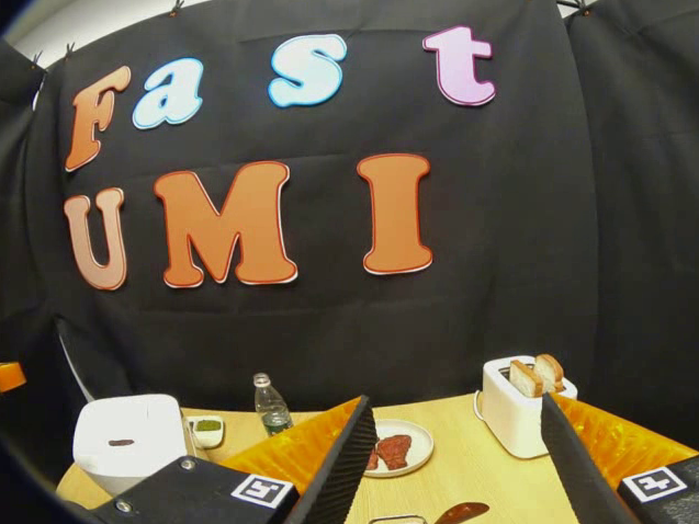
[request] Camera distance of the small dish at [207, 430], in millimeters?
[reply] 744
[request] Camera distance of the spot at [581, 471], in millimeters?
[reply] 71
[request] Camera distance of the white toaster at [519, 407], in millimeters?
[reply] 475
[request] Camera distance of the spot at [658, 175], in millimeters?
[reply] 558
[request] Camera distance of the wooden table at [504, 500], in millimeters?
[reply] 406
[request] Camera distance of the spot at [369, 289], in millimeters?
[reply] 846
